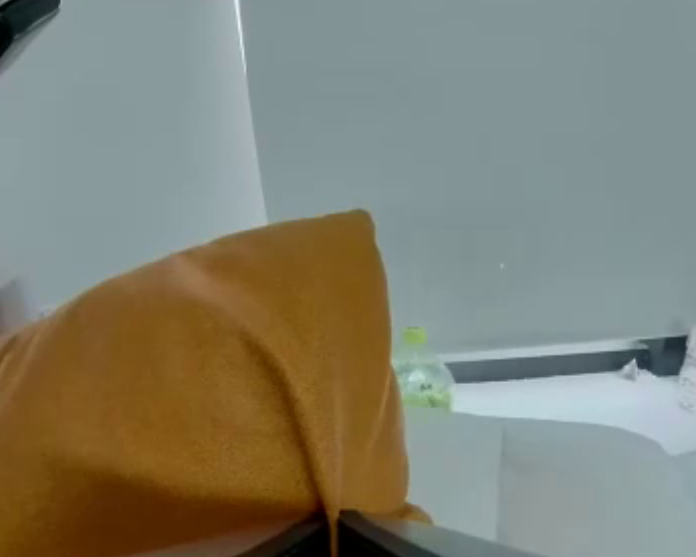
A string stretched from the spot at pixel (273, 184) to the spot at pixel (481, 327) would measure 41.2 cm.
Along the camera's viewing axis, the spot at pixel (575, 223) is 45.2 cm out.
From where the picture was taken, the spot at pixel (440, 241) is about 48.2 cm away.
